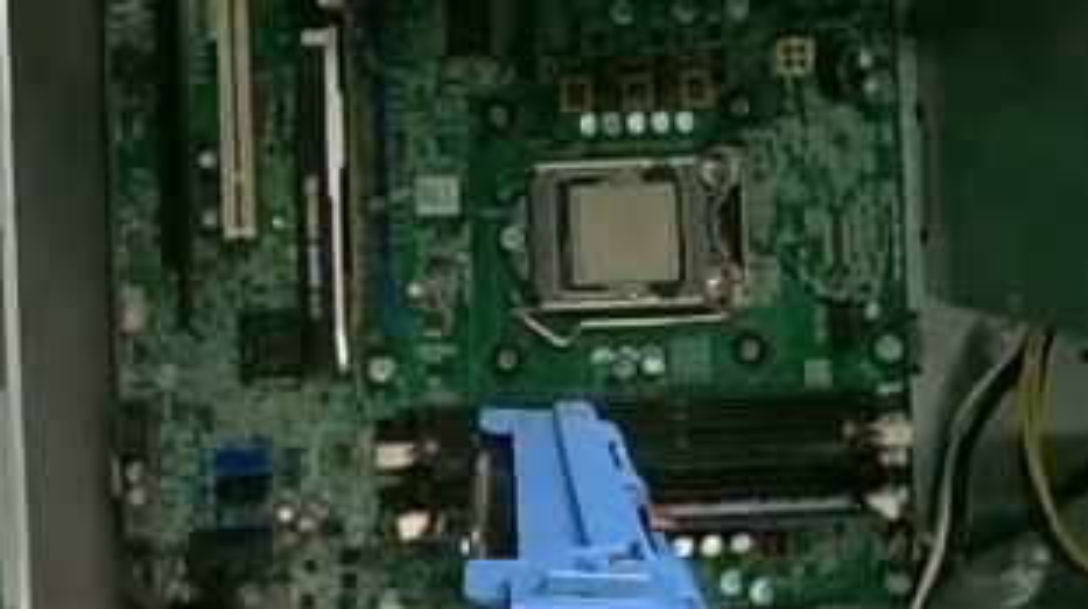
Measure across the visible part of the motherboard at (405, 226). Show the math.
Physical size ≈ 24.3 cm
Edge pixels: (117, 234), (904, 214)
Size in pixels = √((904 − 117)² + (234 − 214)²) = 787 px
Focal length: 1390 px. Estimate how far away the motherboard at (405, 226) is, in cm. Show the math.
Depth = focal length × physical size ÷ size in pixels = 1390 × 24.3 ÷ 787 = 42.9 cm
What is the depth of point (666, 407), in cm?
42.1
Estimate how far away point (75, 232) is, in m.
0.400
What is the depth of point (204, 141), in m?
0.425
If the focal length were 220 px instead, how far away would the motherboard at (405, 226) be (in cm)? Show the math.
Depth = focal length × physical size ÷ size in pixels = 220 × 24.3 ÷ 787 = 6.8 cm
